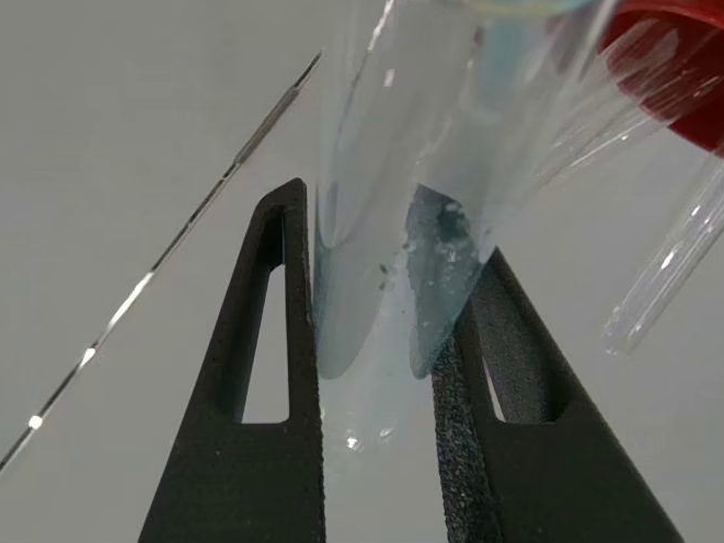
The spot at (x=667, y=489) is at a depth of 44.2 centimeters.
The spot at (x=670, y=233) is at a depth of 40.5 centimeters.
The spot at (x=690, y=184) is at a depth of 40.1 centimeters.
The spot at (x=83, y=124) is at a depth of 31.1 centimeters.
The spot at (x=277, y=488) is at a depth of 7.5 centimeters.
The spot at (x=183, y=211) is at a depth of 33.3 centimeters.
